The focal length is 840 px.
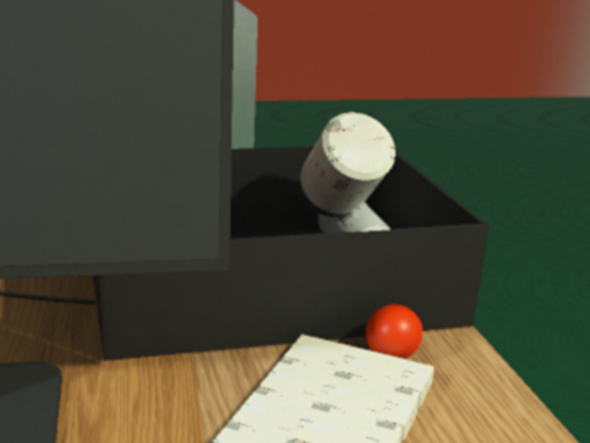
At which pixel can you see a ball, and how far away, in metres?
[394,331], 0.813 metres

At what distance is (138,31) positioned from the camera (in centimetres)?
61.0

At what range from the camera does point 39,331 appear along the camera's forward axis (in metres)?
0.86

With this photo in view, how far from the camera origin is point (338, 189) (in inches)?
37.94

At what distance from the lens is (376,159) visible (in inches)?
37.34

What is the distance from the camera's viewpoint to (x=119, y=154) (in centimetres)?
64.0

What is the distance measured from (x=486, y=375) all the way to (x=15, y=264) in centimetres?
46.3

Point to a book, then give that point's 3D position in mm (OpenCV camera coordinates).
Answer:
(328,419), at (29, 171, 712)

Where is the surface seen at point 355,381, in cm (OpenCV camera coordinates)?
(5.7, 14.9, 77.2)

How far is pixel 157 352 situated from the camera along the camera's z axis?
0.82 meters

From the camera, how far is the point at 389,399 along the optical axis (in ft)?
2.45

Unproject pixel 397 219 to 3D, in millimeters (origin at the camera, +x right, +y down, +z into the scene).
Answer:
(134, -2, 1100)

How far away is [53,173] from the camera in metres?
0.64

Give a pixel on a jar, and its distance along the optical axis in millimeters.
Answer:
[346, 165], 933 millimeters
